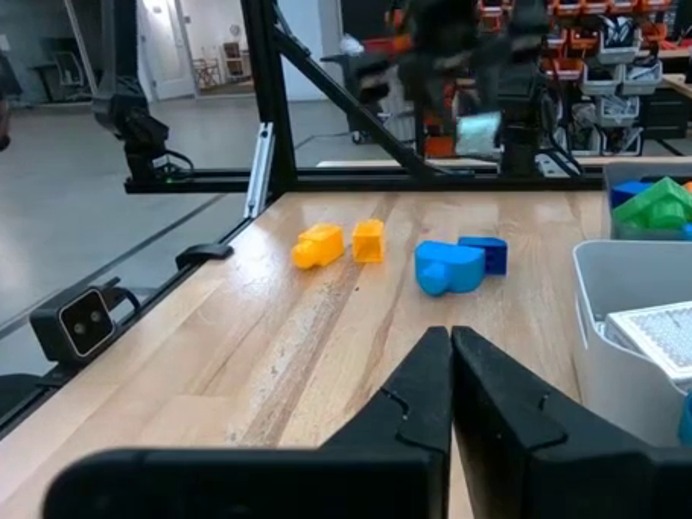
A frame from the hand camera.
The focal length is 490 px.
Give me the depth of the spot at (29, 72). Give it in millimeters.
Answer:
4842 millimeters
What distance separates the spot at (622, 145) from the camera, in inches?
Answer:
83.0 inches
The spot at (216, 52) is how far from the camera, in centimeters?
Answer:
490.3 centimeters
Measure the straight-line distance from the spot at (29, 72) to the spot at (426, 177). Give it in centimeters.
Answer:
533.4 centimeters
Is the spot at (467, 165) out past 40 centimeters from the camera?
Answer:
Yep
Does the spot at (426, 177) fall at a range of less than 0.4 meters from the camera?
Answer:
Nope
